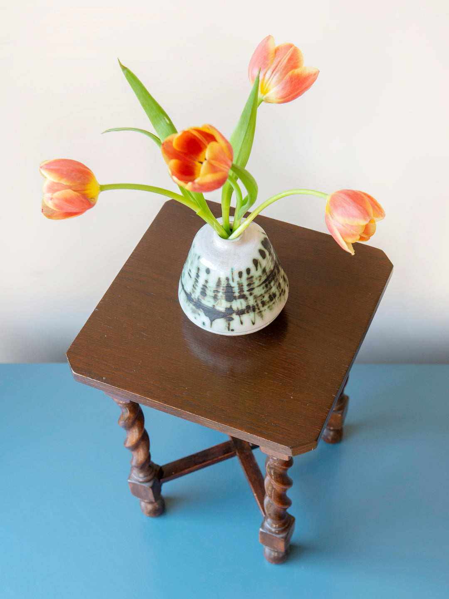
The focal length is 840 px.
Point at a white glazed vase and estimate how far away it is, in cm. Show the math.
Pixel: (232, 281)
Edge pixels: (183, 308), (277, 259)
Apparent size = √((277 - 183)² + (308 - 259)²) = 106 px
Actual size ≈ 11.7 cm
Depth = focal length · actual size / apparent size = 840 · 11.7 / 106 = 92.7 cm
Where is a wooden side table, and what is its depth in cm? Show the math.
Pixel: (232, 371)
Edge pixels: (79, 380), (370, 320)
Apparent size = √((370 - 79)² + (380 - 320)²) = 297 px
Actual size ≈ 34.8 cm
Depth = focal length · actual size / apparent size = 840 · 34.8 / 297 = 98.4 cm
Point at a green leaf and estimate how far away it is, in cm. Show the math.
Pixel: (241, 145)
Edge pixels: (225, 229), (258, 75)
Apparent size = √((258 - 225)² + (229 - 75)²) = 157 px
Actual size ≈ 15.9 cm
Depth = focal length · actual size / apparent size = 840 · 15.9 / 157 = 85.1 cm
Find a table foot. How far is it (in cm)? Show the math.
Pixel: (141, 459)
Edge pixels: (126, 401), (154, 515)
Apparent size = √((154 - 126)² + (515 - 401)²) = 117 px
Actual size ≈ 15.9 cm
Depth = focal length · actual size / apparent size = 840 · 15.9 / 117 = 114.2 cm
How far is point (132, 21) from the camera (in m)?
1.019
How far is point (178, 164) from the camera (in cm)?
75.3
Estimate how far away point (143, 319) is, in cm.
100.1
